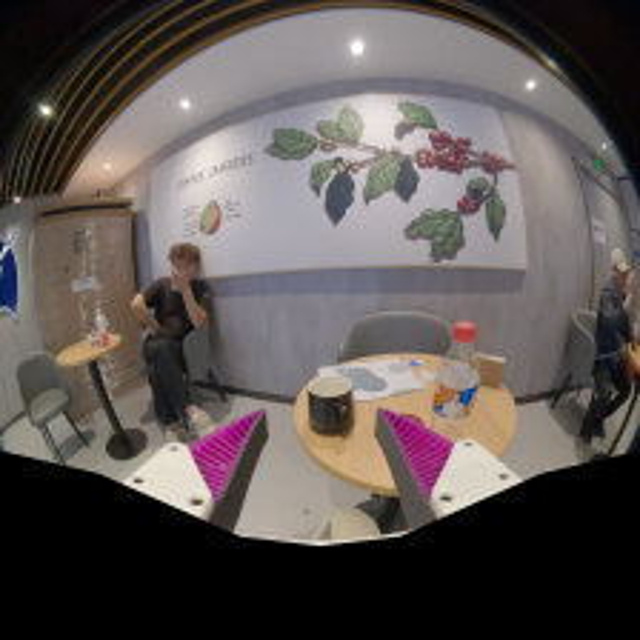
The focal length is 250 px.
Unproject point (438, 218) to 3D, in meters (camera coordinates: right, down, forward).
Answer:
(0.686, -0.583, 1.249)

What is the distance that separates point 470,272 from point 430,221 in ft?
1.298

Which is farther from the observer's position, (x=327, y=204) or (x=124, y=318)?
(x=124, y=318)

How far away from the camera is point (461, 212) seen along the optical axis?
1201 mm

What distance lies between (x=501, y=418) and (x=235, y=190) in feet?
6.061

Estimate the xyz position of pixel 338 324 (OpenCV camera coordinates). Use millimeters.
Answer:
(118, 33, 1597)

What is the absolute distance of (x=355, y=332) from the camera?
1.289 meters

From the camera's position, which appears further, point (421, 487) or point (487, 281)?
point (487, 281)

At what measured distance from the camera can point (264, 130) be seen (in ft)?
4.362

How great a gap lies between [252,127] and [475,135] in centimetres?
153.2

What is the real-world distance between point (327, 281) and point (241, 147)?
1.171m

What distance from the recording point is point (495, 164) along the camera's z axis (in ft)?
3.376

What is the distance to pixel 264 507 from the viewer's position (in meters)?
0.921

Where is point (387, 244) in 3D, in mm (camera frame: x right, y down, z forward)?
(388, -433, 1368)

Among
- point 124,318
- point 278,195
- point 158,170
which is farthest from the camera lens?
point 124,318

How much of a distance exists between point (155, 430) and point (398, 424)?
194.9 cm

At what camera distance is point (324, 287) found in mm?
1556

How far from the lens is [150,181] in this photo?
1685 millimetres

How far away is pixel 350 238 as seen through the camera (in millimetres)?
1412

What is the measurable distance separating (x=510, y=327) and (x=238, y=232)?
195.4 centimetres

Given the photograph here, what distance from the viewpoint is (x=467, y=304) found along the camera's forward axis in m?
1.356

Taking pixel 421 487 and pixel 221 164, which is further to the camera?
pixel 221 164

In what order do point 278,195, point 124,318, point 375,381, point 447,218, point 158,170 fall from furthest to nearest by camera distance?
point 124,318 > point 158,170 > point 278,195 > point 447,218 > point 375,381
